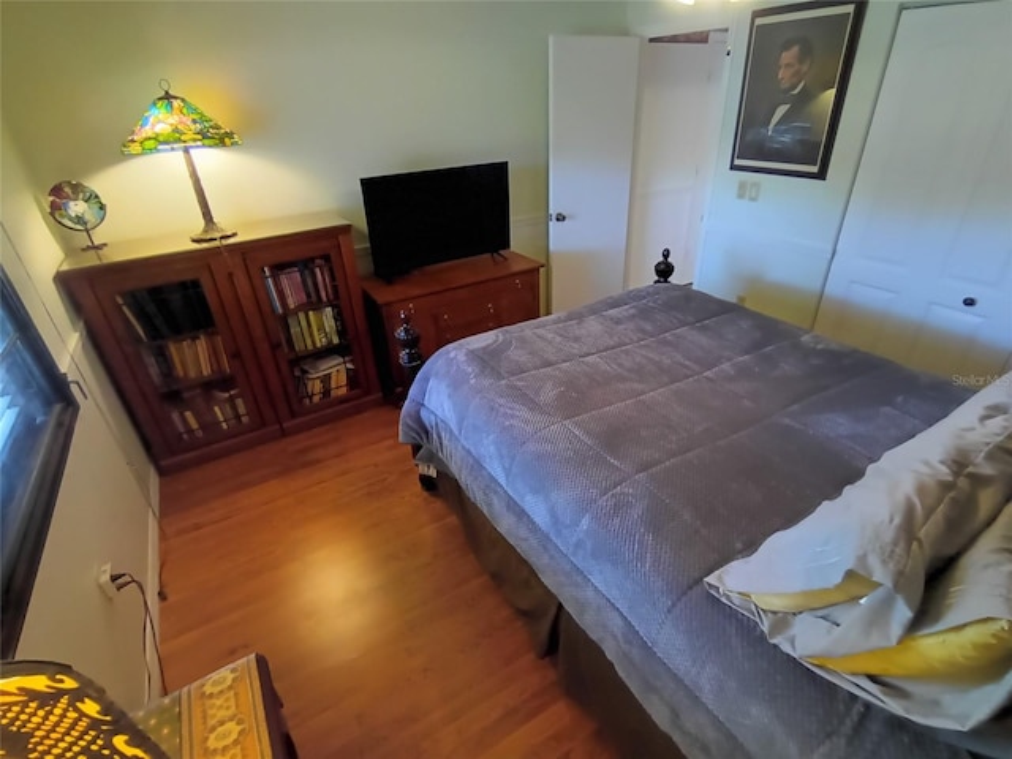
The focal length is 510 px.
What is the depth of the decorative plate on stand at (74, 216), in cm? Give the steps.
Opposite edges: (50, 188), (107, 244)
Actual span: about 33.3 cm
Span in pixels = sqrt((107 - 50)^2 + (244 - 188)^2) = 80 px
Depth = focal length * actual span / span in pixels = 510 * 33.3 / 80 = 212.3 cm
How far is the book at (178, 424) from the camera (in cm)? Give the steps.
Opposite edges: (172, 408), (186, 439)
Actual span: about 16.5 cm
Span in pixels = sqrt((186 - 172)^2 + (439 - 408)^2) = 34 px
Depth = focal length * actual span / span in pixels = 510 * 16.5 / 34 = 247.5 cm
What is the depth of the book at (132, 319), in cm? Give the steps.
Opposite edges: (117, 296), (147, 342)
Actual span: about 24.2 cm
Span in pixels = sqrt((147 - 117)^2 + (342 - 296)^2) = 55 px
Depth = focal length * actual span / span in pixels = 510 * 24.2 / 55 = 224.4 cm
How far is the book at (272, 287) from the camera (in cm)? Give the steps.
Opposite edges: (265, 267), (279, 313)
Actual span: about 23.9 cm
Span in pixels = sqrt((279 - 265)^2 + (313 - 267)^2) = 48 px
Depth = focal length * actual span / span in pixels = 510 * 23.9 / 48 = 253.9 cm
